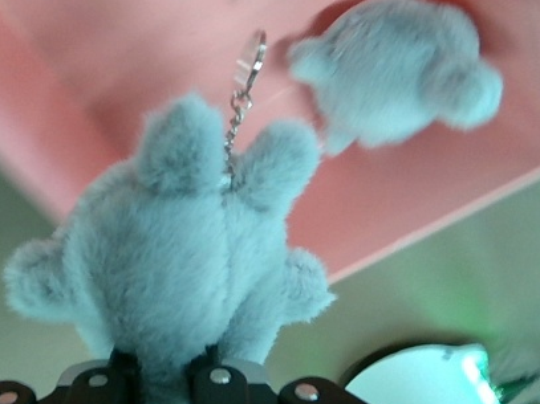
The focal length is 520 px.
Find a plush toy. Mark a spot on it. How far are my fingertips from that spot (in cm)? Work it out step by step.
Where the fingertips would meet: pixel (170, 335), depth ≈ 16.4 cm
Plush toy: pixel (397, 66), depth ≈ 26.0 cm
Ahead = object depth − fingertip depth = 26.0 − 16.4 = 9.6 cm
Right of the fingertips ≈ 10.9 cm
Down from the fingertips ≈ -10.2 cm
Straight-line distance = √(ahead² + right² + down²) = √(9.6² + 10.9² + (-10.2)²) = 17.7 cm
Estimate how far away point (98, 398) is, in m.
0.110
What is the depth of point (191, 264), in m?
0.123
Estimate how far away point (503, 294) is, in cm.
50.4
